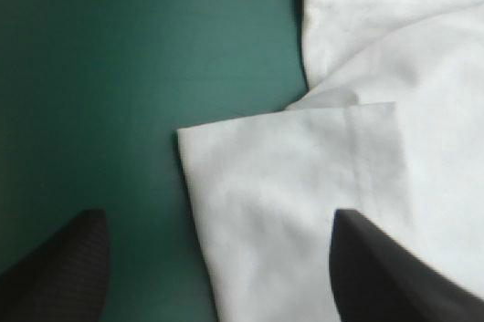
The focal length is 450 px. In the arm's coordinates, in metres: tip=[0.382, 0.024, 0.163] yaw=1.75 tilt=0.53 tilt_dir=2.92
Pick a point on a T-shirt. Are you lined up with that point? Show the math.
T-shirt: at (296, 200)
Going straight down, the gripper lands at: (182, 217)
Gap right in the picture ~ 0.051 m
Gap up in the picture ~ 0.006 m
Picture right, in the arm's axes = (cos(yaw), sin(yaw)) = (cos(1.75), sin(1.75)) = (-0.178, 0.984)
Picture up, in the arm's axes = (-sin(yaw), cos(yaw)) = (-0.984, -0.178)
Move = gap right * picture right + gap up * picture up = 0.051 * (-0.178, 0.984) + 0.006 * (-0.984, -0.178) = (-0.015, 0.049) m
New position = tip + move = (0.382, 0.024) + (-0.015, 0.049) = (0.367, 0.073) m
Length of the move = sqrt((-0.015)**2 + 0.049**2) = 0.051 m
Lined up (within 0.02 m)? 0.051 >= 0.02, so no
